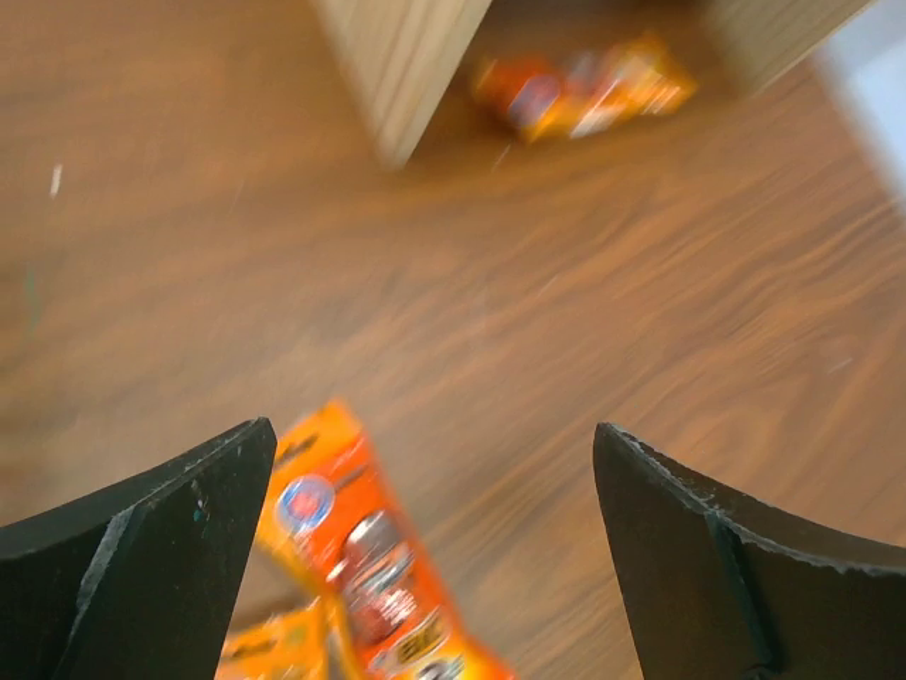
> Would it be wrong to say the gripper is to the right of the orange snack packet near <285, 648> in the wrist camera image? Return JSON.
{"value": "no"}
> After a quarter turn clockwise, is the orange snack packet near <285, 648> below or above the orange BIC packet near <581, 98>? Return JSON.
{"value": "above"}
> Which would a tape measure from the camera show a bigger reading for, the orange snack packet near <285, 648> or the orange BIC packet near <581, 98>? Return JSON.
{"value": "the orange BIC packet"}
